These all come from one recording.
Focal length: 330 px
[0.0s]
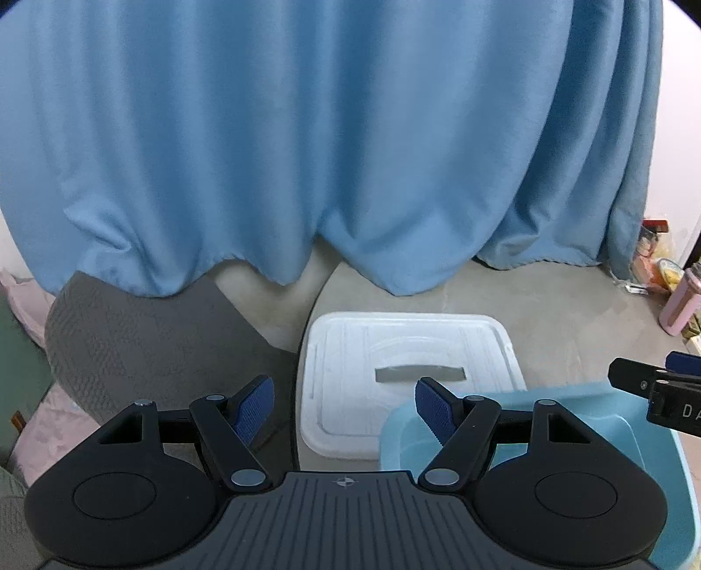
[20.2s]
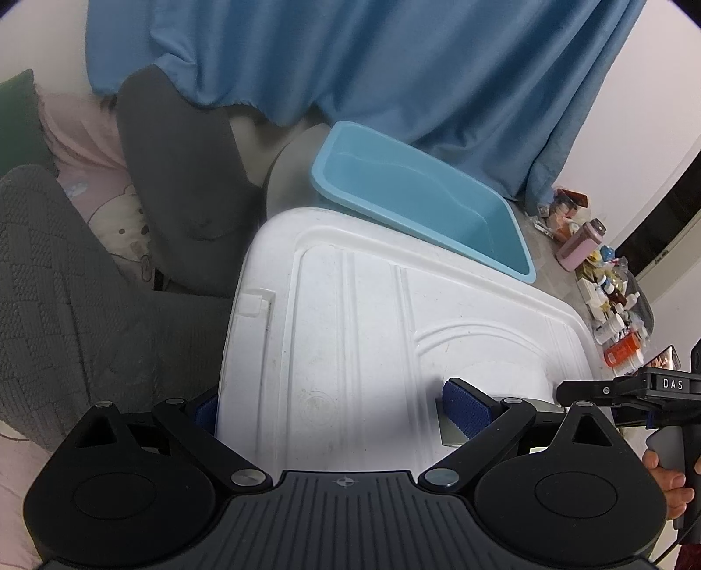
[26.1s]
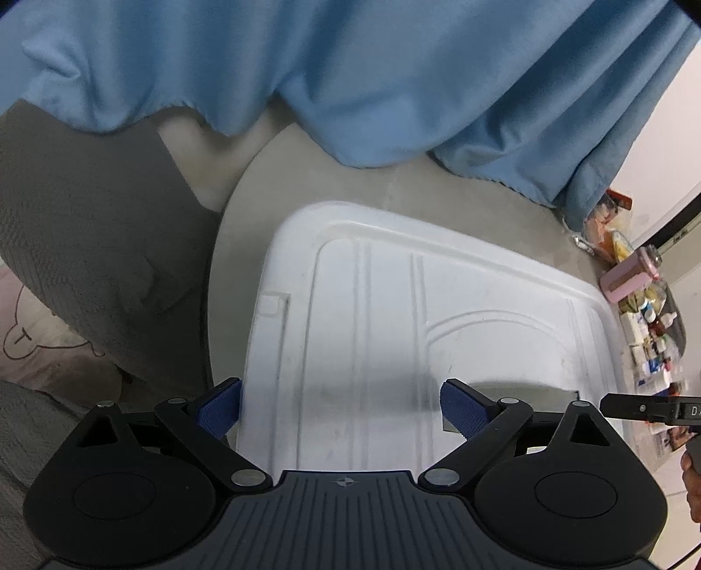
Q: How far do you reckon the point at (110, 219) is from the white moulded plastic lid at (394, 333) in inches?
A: They're about 22.3 inches apart.
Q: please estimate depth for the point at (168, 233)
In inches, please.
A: The point at (168, 233) sits about 24.7 inches away.
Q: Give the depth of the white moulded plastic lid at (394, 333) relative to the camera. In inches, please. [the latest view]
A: Approximately 6.6 inches.
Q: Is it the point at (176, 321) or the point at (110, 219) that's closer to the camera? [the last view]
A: The point at (110, 219) sits closer.
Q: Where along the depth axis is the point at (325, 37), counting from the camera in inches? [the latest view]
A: Roughly 17.1 inches from the viewpoint.
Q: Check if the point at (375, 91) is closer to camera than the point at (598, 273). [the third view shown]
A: Yes.
